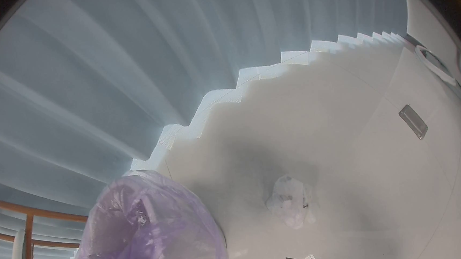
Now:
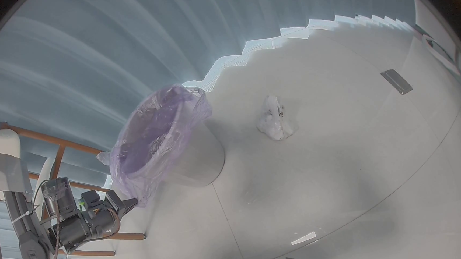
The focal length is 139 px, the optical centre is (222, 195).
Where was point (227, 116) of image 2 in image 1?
[224, 184]
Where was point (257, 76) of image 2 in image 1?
[259, 122]
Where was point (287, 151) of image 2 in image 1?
[306, 242]
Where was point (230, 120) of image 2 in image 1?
[230, 190]
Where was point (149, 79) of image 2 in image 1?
[121, 130]
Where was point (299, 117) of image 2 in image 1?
[320, 192]
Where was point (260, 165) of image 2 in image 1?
out of view
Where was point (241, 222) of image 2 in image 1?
out of view
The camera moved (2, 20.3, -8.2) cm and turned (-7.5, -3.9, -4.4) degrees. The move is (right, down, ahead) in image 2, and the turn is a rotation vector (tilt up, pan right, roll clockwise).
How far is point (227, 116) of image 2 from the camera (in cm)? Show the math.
Same point in image 1: (224, 184)
Lens distortion: too large to triangulate
Depth ~ 45.7 cm
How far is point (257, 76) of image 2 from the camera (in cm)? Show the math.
Same point in image 1: (259, 122)
Lens distortion: too large to triangulate
Depth ~ 42.7 cm
